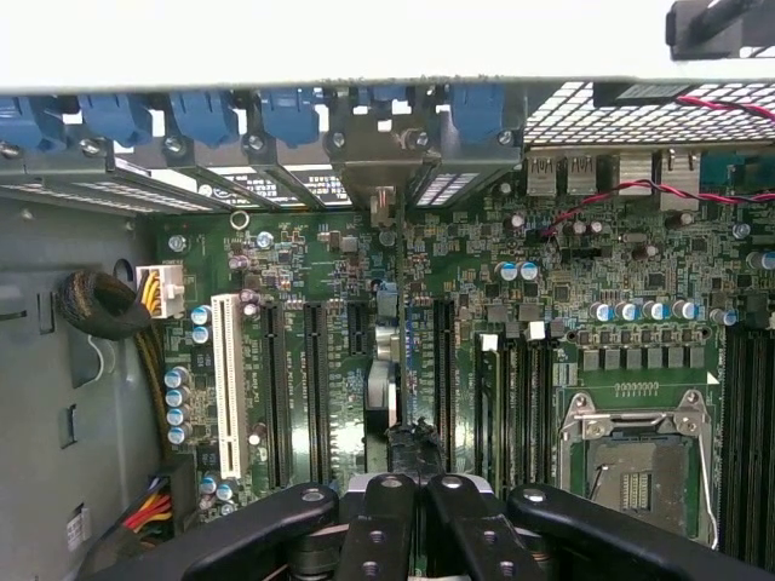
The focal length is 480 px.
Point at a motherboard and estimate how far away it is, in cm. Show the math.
Location: (558, 350)
Opposite edges: (164, 330), (744, 360)
Apparent size = √((744 − 164)² + (360 − 330)²) = 581 px
Real size ≈ 28.3 cm
Distance from the camera = focal length × real size ÷ apparent size = 480 × 28.3 ÷ 581 = 23.4 cm
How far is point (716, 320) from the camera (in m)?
0.230
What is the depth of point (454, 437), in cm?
23.2
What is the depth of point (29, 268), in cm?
15.4
